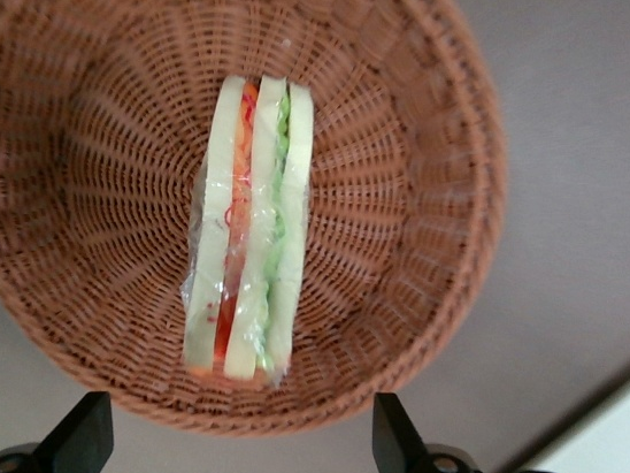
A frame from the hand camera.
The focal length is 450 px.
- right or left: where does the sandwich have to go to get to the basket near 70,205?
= left
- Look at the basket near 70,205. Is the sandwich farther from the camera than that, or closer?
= closer
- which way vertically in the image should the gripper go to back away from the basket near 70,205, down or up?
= down
